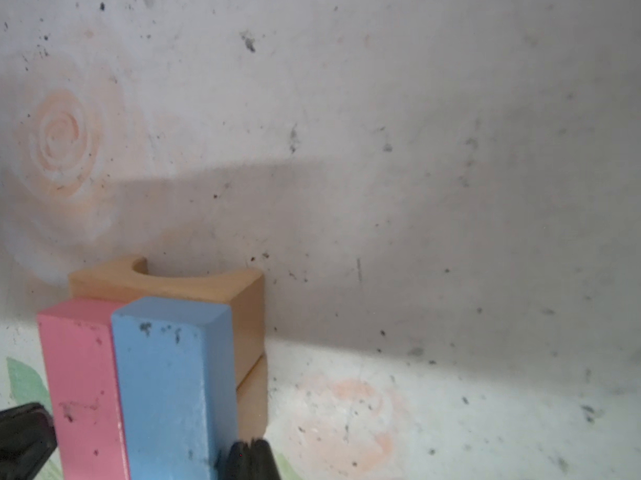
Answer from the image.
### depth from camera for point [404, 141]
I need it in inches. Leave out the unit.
4.1

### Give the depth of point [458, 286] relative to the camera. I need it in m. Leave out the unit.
0.108

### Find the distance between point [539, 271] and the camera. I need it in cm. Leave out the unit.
10.4

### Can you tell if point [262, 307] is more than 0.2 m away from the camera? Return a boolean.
false

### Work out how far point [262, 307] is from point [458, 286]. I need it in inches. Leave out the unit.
2.3

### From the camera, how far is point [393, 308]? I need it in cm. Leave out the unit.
11.3

